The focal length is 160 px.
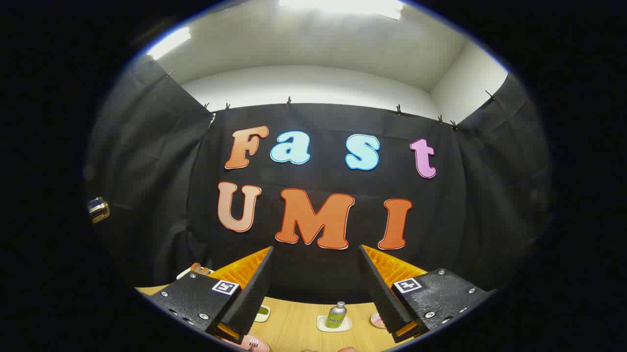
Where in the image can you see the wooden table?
[299, 330]

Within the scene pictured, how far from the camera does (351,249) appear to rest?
0.682 m

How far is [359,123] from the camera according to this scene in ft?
2.910

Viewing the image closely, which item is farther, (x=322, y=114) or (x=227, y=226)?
(x=322, y=114)

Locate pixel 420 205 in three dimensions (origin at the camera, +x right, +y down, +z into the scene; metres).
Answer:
(0.529, 0.137, 0.702)

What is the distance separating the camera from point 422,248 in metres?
0.633

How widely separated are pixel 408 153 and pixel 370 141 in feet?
0.771

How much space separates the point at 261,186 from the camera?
31.76 inches

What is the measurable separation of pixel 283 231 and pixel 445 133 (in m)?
1.286

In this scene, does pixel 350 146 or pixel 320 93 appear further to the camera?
pixel 320 93

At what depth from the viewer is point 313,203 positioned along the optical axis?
2.483ft

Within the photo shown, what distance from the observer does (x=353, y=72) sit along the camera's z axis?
145.4cm

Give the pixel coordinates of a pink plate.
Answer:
[377, 320]

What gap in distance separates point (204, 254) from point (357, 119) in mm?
1422

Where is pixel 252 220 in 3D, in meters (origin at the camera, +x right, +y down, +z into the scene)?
(-0.340, 0.228, 0.763)

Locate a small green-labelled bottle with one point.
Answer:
(337, 314)

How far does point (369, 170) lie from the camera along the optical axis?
78.2 centimetres

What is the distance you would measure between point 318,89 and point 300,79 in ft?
0.956

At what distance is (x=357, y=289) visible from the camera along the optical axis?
24.29 inches

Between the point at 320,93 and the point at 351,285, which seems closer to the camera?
the point at 351,285
